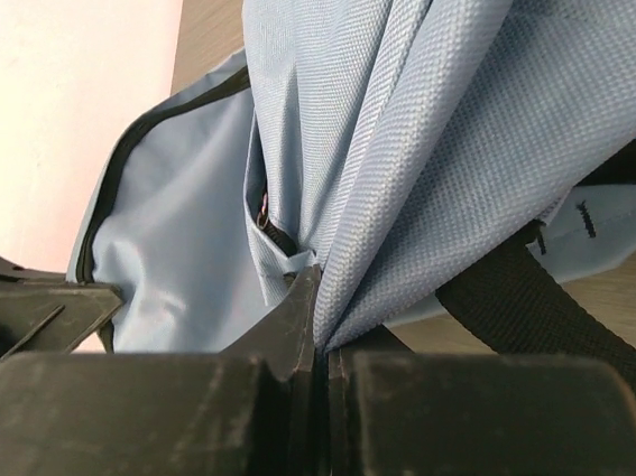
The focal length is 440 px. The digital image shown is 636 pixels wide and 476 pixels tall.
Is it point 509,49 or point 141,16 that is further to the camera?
point 141,16

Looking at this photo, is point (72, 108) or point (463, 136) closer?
point (463, 136)

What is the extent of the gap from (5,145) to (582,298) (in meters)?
0.77

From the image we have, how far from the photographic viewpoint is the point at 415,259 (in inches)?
3.46

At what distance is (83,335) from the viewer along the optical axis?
280 millimetres

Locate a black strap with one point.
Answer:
[532,307]

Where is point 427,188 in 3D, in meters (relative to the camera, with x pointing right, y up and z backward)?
(0.022, 0.010, -0.087)

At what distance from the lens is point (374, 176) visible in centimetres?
8.3

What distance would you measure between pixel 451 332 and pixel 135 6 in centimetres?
78.5

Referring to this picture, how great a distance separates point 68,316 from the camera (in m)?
0.28

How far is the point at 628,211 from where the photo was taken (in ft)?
0.65

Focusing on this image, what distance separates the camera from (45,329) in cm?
27.8

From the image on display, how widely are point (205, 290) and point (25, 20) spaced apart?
65.7 cm

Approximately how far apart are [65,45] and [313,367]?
814 millimetres

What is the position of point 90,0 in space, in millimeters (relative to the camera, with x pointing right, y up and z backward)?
(-375, 392, -720)

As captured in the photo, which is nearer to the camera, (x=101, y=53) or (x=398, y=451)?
(x=398, y=451)

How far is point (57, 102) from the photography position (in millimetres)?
702

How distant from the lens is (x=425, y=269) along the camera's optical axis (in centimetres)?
8.7
